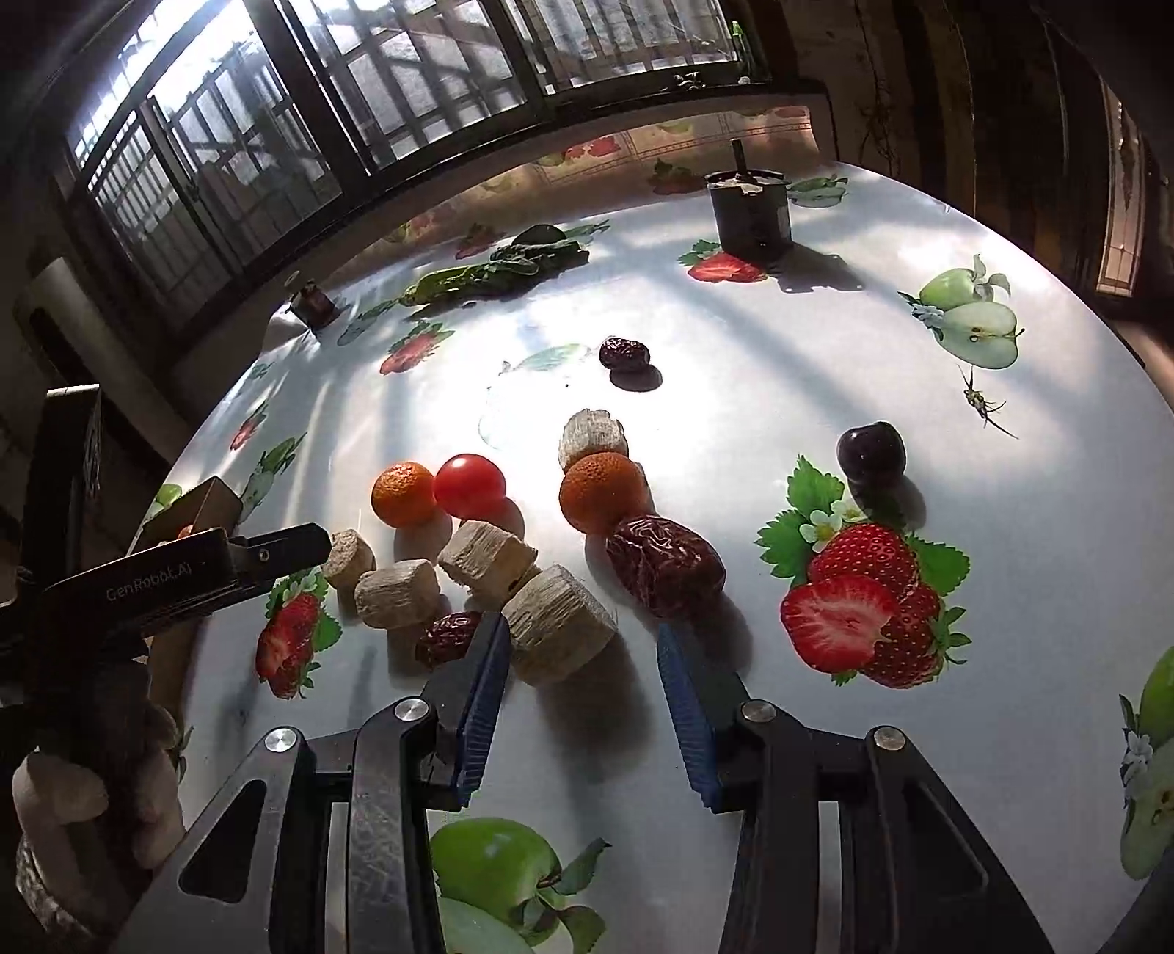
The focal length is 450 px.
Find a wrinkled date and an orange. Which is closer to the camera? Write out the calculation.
Wrinkled date: at (666, 564), depth ≈ 13.0 cm
Orange: at (601, 492), depth ≈ 15.6 cm
Depths: 13.0 < 15.6
Closer: wrinkled date
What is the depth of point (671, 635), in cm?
10.9
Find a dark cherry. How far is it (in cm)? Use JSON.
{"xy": [870, 455], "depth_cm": 13.4}
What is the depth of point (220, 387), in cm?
142.6
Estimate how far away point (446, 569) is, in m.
0.162
